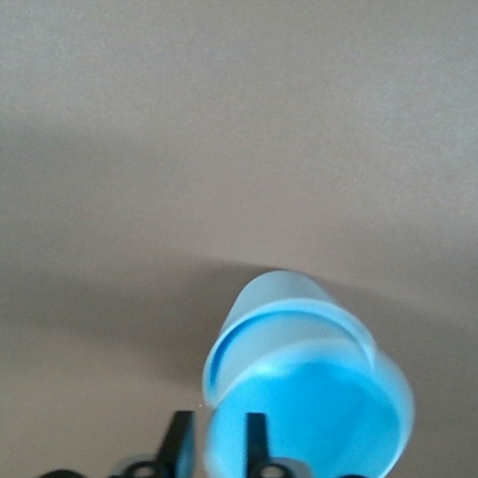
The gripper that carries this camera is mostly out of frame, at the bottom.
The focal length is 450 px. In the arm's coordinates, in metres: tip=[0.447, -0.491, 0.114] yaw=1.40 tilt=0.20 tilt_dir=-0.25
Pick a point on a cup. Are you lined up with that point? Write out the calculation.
Cup: at (292, 358)
Where the gripper would land: (218, 455)
Offset right in the picture ~ 0.028 m
Offset up in the picture ~ 0.033 m
Picture right, in the arm's axes = (cos(yaw), sin(yaw)) = (cos(1.40), sin(1.40)) = (0.170, 0.985)
Picture up, in the arm's axes = (-sin(yaw), cos(yaw)) = (-0.985, 0.170)
Move = offset right * picture right + offset up * picture up = 0.028 * (0.170, 0.985) + 0.033 * (-0.985, 0.170) = (-0.028, 0.033) m
Goal = tip + move = (0.447, -0.491) + (-0.028, 0.033) = (0.419, -0.458) m
Length of the move = sqrt((-0.028)**2 + 0.033**2) = 0.043 m
Lined up (within 0.02 m)? 0.043 >= 0.02, so no
